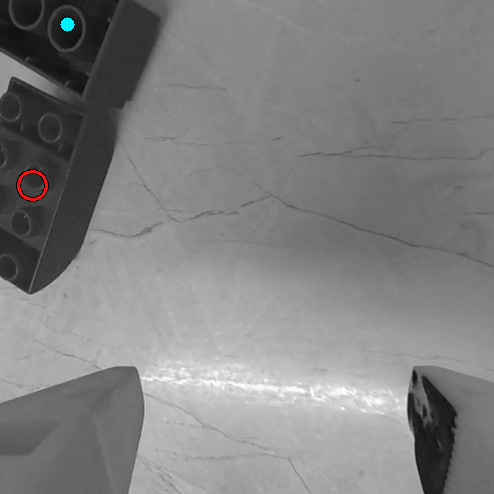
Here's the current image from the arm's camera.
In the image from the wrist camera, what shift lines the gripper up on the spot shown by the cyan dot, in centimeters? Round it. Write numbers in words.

six centimetres to the left, seven centimetres up

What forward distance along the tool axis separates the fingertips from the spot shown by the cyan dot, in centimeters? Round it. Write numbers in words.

eight centimetres

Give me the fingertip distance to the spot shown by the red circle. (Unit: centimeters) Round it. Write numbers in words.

ten centimetres

